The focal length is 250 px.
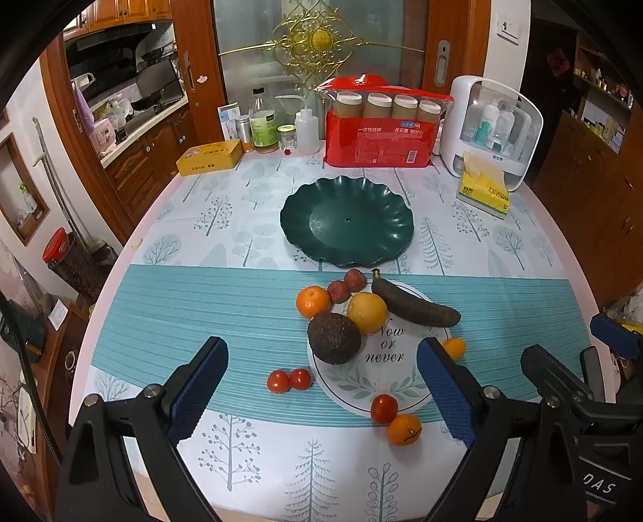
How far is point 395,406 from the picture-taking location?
0.810 ft

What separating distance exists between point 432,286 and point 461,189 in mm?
284

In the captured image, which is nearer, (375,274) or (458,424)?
(458,424)

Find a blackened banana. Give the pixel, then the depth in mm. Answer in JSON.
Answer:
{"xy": [414, 301], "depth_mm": 317}

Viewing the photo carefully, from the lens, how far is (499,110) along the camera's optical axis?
43.5 centimetres

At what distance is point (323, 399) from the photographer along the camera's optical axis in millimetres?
275

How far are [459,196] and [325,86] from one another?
0.40 m

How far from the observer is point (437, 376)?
89 millimetres

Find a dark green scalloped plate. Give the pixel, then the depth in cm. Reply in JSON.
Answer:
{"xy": [306, 201], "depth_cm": 47.8}

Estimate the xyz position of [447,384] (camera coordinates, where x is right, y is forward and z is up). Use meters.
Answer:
(0.050, 0.080, -0.044)

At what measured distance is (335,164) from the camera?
0.57 metres

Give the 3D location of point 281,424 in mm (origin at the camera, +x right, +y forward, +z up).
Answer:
(-46, 256, -183)

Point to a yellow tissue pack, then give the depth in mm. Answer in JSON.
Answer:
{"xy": [484, 193], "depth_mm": 454}

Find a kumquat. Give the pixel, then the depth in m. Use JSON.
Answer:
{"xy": [454, 347], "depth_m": 0.279}

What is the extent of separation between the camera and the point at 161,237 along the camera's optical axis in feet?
1.49

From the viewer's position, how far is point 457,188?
535 millimetres

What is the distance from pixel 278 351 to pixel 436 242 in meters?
0.33

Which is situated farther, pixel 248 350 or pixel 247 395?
pixel 248 350

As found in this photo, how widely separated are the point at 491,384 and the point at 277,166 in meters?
0.65

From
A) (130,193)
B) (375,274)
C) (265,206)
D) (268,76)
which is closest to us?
(375,274)

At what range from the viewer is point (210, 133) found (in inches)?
26.66

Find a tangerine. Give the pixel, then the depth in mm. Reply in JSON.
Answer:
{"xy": [312, 301], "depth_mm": 319}

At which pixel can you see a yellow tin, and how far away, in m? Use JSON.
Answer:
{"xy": [209, 157], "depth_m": 0.572}
